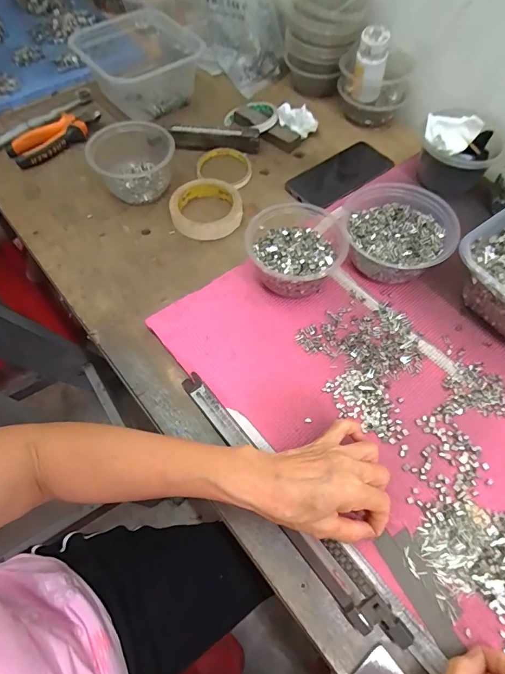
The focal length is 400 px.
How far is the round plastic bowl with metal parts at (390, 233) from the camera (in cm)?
49.6
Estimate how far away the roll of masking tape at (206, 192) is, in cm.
55.7
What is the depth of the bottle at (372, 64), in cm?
58.9
